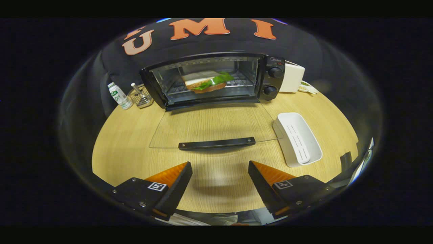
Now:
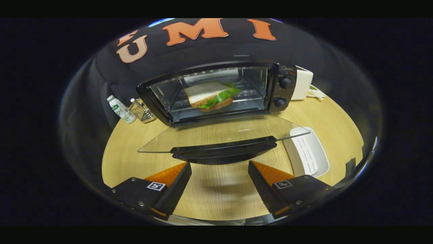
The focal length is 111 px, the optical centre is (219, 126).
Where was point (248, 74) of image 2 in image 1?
[242, 66]
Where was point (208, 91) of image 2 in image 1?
[203, 77]
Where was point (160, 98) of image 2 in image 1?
[159, 82]
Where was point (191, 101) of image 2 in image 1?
[187, 84]
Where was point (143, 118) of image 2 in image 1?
[140, 103]
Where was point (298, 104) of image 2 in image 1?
[289, 96]
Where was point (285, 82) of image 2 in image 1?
[273, 71]
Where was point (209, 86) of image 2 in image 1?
[205, 74]
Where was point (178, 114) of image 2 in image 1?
[173, 98]
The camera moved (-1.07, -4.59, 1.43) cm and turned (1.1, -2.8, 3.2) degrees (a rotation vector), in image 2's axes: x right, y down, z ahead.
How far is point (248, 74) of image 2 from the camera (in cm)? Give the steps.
Same point in image 1: (242, 66)
Lens distortion: too large to triangulate
Estimated depth ≈ 33.2 cm
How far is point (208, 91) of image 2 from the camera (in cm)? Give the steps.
Same point in image 1: (203, 77)
Lens distortion: too large to triangulate
Estimated depth ≈ 28.0 cm
